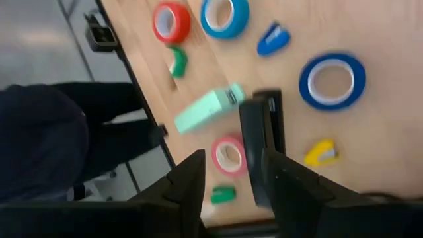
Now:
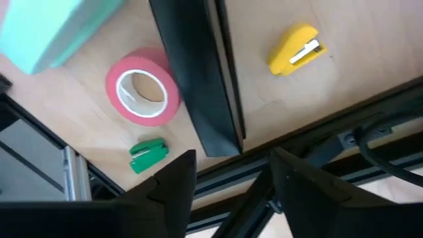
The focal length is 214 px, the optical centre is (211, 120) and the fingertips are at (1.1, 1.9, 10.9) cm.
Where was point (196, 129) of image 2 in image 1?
[251, 182]
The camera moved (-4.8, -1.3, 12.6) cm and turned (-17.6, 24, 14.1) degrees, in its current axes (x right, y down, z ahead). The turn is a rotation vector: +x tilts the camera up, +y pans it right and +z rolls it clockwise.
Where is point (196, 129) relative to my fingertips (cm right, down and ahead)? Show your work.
Same point in image 1: (251, 182)
Lens distortion: small
With the camera's turn undone = (251, 182) rotated by (17.6, -24, -14.1) degrees = (166, 114)
Disparity in x = 166 - 196 = -30 px
Pixels from centre = 166 - 211 = -45 px
Depth = (focal length * move right - pixels from centre * move ahead) / disparity = (214 * (-4.8) - (-45) * 12.6) / (-30) = (-1027.2 - (-567)) / (-30) = -460.2 / (-30) = 15.3 cm
Right of the camera = (x - centre x) * depth / focal length = (196 - 211) * 15.3 / 214 = -1.1 cm
Down from the camera = (y - centre y) * depth / focal length = (129 - 120) * 15.3 / 214 = 0.6 cm
Offset = (right, down, depth) - fingertips = (-1.1, 0.6, 15.3) - (1.1, 1.9, 10.9) = (-2.2, -1.3, 4.4) cm
Between the fingers? no
